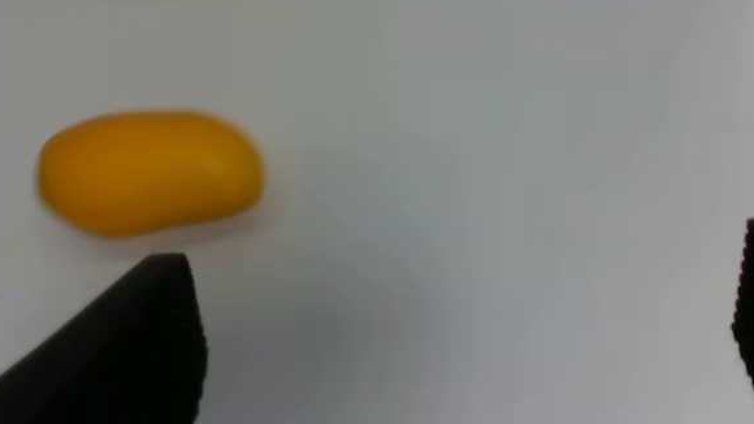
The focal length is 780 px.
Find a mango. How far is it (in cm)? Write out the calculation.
Position in the image: (150, 169)
Edge pixels: (40, 186), (260, 155)
Span in pixels = sqrt((260 - 40)^2 + (186 - 155)^2) = 222 px
Real span: about 10.5 cm
Depth = focal length * real span / span in pixels = 780 * 10.5 / 222 = 36.9 cm
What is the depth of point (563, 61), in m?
0.426
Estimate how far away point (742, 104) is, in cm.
39.9
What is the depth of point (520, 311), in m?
0.367
